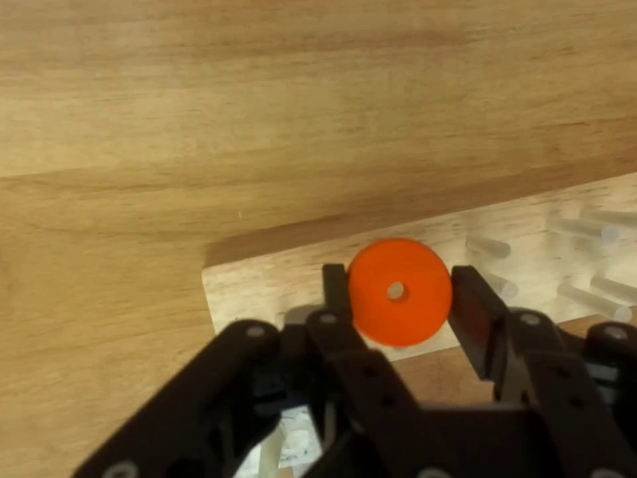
Between the orange disk at x=419, y=296 and the wooden rack at x=534, y=259, the nearer to the camera turns out to be the orange disk.
The segment joining the spot at x=51, y=385 and the wooden rack at x=534, y=259 has a length of 20.3cm.
Of the spot at x=84, y=70 and the spot at x=482, y=441, the shallower in depth is the spot at x=482, y=441.
From where the picture was taken, the spot at x=120, y=291 is about 19.6cm away.
When the spot at x=631, y=67 and the spot at x=576, y=382 are compared by camera distance, the farther is the spot at x=631, y=67.
The distance from the orange disk at x=419, y=296 to the spot at x=482, y=441 is 8.0cm.
